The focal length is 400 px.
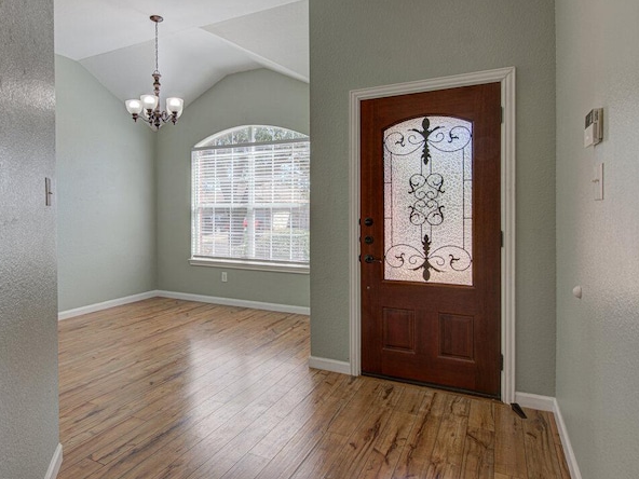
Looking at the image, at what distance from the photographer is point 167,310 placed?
5284 millimetres

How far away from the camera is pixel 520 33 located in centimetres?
255

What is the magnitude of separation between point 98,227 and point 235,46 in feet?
9.66

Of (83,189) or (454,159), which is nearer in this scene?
(454,159)

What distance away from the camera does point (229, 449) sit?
2.13 meters

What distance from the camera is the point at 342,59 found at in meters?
3.10

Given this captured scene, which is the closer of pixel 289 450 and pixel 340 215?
pixel 289 450

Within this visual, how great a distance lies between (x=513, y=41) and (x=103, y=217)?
511 cm

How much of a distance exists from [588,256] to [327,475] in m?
1.56

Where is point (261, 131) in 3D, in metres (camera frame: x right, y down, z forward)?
(-0.78, -1.47, 5.38)

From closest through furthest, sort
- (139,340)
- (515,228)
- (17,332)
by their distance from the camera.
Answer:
1. (17,332)
2. (515,228)
3. (139,340)

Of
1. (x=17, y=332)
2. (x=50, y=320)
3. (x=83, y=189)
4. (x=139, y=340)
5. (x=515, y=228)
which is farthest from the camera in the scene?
(x=83, y=189)

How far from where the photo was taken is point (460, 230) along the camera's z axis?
2.76 meters

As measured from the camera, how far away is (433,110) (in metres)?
2.80

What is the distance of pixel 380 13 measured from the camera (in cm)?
295

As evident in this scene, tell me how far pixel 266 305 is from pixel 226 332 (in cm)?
110

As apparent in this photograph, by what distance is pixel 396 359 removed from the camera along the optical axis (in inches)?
117

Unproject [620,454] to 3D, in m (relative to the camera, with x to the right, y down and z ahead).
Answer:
(0.93, 0.67, 1.23)

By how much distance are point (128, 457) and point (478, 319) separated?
2.25 m

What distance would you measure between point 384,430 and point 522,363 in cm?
104

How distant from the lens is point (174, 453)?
2.08 m

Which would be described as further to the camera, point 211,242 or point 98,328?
point 211,242

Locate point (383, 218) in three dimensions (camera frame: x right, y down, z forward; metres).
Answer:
(0.49, -0.16, 2.99)
